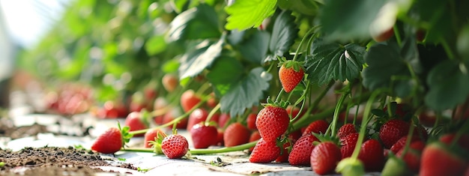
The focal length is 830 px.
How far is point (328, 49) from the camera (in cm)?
78.6
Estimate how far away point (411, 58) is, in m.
0.679
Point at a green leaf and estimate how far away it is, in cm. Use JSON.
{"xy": [333, 61], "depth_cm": 77.9}
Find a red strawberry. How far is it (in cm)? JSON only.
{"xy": [272, 122], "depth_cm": 78.1}
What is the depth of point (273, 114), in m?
0.784
